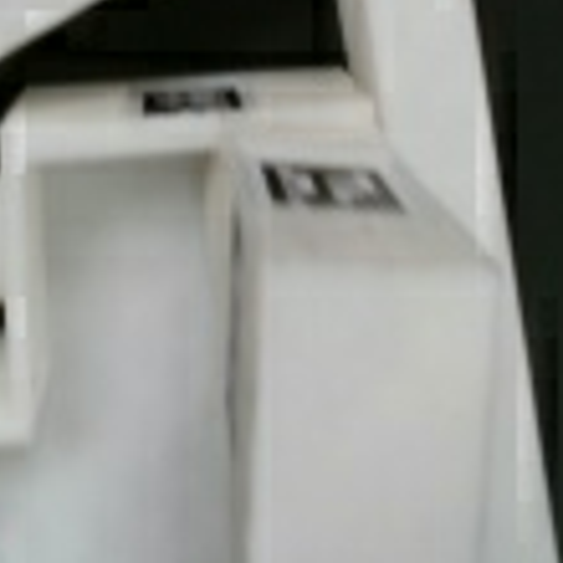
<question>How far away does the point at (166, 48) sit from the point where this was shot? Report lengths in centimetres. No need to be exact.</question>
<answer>18 cm</answer>
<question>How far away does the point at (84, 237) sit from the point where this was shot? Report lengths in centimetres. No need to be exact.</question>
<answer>18 cm</answer>
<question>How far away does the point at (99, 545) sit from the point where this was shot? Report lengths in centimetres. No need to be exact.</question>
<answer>19 cm</answer>
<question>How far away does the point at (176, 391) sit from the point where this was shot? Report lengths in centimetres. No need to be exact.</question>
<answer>19 cm</answer>
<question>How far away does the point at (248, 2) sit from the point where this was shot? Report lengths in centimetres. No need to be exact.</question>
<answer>18 cm</answer>
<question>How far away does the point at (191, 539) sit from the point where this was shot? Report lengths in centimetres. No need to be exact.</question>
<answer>20 cm</answer>
